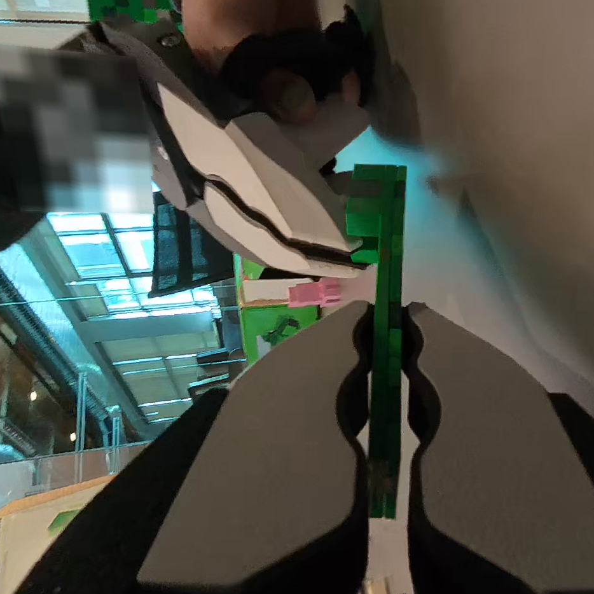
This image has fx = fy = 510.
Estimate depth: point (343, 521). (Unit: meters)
0.068
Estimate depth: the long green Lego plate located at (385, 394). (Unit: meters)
0.110
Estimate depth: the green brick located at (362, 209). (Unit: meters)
0.148
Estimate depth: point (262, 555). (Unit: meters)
0.066
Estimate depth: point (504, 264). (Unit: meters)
0.132
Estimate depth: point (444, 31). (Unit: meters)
0.161
